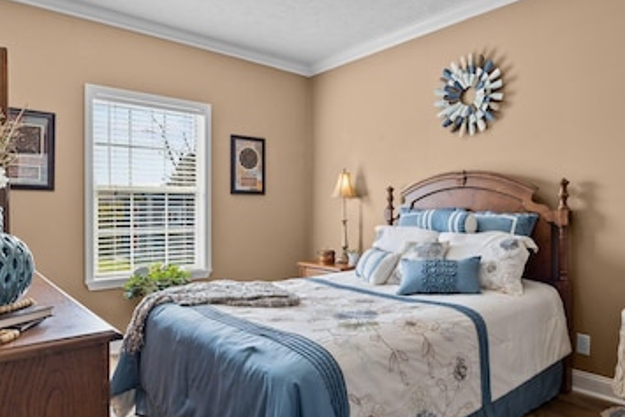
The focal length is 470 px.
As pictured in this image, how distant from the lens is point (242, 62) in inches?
184

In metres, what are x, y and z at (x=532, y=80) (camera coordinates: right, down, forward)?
(1.54, -0.89, 3.11)

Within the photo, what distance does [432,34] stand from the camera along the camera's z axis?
12.5 feet

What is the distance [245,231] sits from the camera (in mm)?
4712

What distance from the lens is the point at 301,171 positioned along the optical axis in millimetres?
5137

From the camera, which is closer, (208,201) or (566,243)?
(566,243)

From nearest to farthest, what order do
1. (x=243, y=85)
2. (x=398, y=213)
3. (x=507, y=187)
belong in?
(x=507, y=187)
(x=398, y=213)
(x=243, y=85)

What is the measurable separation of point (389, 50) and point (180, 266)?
2.68m

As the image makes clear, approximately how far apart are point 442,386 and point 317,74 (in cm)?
384

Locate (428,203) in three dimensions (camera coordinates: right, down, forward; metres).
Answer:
(0.96, -0.05, 3.76)

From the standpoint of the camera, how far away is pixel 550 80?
301 cm

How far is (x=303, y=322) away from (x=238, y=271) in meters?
2.60

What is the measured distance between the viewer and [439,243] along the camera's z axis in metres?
3.01

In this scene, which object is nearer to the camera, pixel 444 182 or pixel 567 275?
pixel 567 275

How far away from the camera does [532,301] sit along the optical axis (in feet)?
8.44

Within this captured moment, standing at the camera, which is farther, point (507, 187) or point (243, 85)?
point (243, 85)

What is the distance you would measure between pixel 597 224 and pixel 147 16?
12.2 feet

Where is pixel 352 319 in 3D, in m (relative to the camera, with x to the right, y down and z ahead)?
(0.20, 0.51, 2.19)

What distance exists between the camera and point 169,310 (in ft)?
8.08

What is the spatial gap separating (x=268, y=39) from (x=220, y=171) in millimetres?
1289

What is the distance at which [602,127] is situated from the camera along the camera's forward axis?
2735mm

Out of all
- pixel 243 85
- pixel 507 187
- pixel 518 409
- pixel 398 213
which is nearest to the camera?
pixel 518 409

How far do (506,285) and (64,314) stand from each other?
7.41ft
